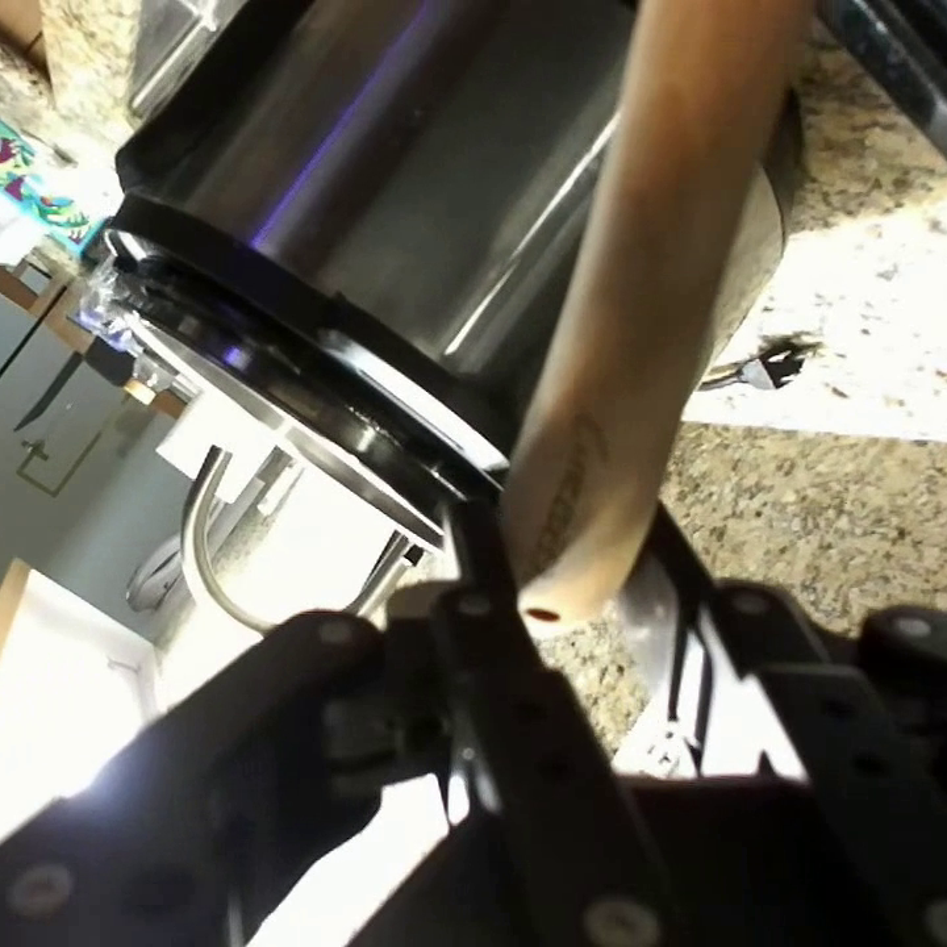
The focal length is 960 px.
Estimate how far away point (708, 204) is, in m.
0.14
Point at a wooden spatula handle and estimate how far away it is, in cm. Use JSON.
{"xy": [714, 48], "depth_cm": 13.0}
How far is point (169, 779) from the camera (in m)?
0.10
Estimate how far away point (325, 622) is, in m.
0.12
